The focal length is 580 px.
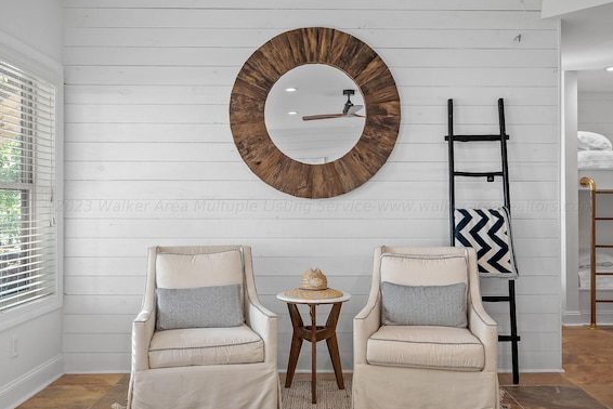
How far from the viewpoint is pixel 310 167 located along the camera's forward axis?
13.0 ft

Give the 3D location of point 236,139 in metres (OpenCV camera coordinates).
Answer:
(-0.48, -0.45, 3.96)

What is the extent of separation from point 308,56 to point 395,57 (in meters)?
0.60

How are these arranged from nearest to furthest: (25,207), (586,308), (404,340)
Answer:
(404,340) < (25,207) < (586,308)

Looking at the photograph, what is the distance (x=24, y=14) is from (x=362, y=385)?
9.47 ft

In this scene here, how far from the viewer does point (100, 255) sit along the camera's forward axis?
3991 mm

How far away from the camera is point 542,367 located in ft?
13.1

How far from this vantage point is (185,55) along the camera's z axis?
397 cm

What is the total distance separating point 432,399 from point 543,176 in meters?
1.86

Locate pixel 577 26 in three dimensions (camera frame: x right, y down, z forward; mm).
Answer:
(1954, -1283, 4136)

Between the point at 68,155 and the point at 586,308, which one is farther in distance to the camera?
the point at 586,308

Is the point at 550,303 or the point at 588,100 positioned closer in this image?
the point at 550,303

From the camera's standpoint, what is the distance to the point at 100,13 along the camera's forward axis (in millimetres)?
3960

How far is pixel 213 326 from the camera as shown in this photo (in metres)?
3.30

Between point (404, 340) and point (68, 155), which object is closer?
point (404, 340)

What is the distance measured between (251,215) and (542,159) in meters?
2.04

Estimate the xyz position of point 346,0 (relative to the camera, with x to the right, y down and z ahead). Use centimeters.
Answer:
(27, -140, 396)

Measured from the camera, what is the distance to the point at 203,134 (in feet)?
13.1

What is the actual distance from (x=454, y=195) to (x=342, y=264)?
90 centimetres

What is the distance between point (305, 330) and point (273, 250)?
0.71 meters

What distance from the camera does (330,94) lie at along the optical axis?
3947mm

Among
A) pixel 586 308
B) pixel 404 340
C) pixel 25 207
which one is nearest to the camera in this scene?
pixel 404 340

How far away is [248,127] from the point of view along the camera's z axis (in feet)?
13.0
